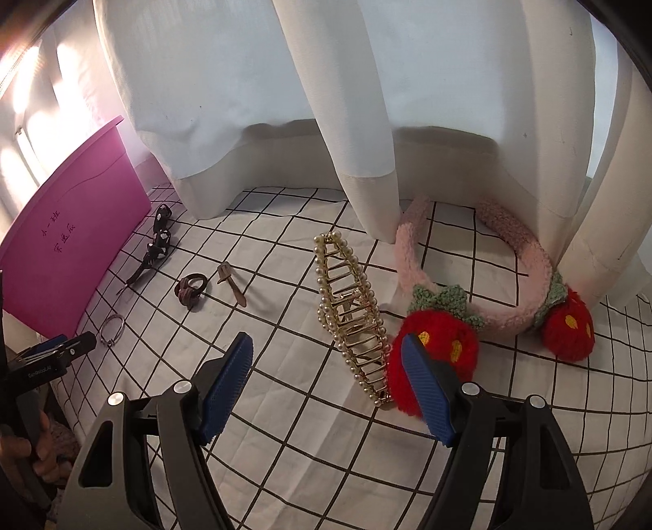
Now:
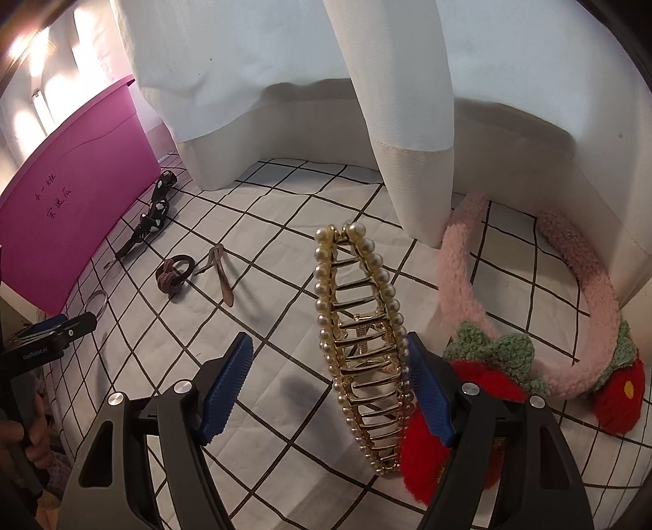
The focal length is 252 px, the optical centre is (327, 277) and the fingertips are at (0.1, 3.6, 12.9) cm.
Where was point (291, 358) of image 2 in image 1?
[298, 334]
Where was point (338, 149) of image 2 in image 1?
[309, 176]
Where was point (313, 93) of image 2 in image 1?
[286, 132]
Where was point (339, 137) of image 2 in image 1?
[309, 166]
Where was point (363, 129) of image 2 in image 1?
[328, 158]
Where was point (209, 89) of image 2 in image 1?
[201, 133]
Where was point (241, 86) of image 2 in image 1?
[225, 128]
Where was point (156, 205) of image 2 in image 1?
[160, 235]
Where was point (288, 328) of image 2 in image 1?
[293, 314]
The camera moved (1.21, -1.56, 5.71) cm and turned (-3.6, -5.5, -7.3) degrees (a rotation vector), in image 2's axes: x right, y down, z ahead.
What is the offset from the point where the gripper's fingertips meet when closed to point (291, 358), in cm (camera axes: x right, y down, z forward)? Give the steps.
Match in image 1: (298, 334)
Lens distortion: small
Corrected for the turn = (298, 334) rotated by (3.6, 5.5, 7.3) degrees = (317, 315)
Disparity in y = 315 - 358 = -43 px
Pixels from centre = 315 - 277 = 38 px
Depth = (focal length * move down - pixels from centre * move ahead) / disparity = (252 * (-1.56) - 38 * 5.71) / (-43) = (-393.12 - 216.98) / (-43) = -610.1 / (-43) = 14.2 cm
Right of the camera ≈ -2.1 cm
Down from the camera ≈ 4.8 cm
Offset = (right, down, depth) - fingertips = (-2.1, 4.8, 14.2) - (0.1, 3.6, 12.9) = (-2.2, 1.2, 1.3) cm
Between the fingers? maybe
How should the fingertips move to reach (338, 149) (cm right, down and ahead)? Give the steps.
Match in image 1: (309, 176)
Lens distortion: small
Corrected for the turn = (309, 176) rotated by (3.6, 5.5, 7.3) degrees = (347, 157)
Disparity in x = 347 - 338 = 9 px, too small to triangulate
Depth ≈ 22.3 cm
Right of the camera ≈ 1.1 cm
Down from the camera ≈ -12.5 cm
Offset = (right, down, depth) - fingertips = (1.1, -12.5, 22.3) - (0.1, 3.6, 12.9) = (1.0, -16.1, 9.4) cm
Between the fingers? no
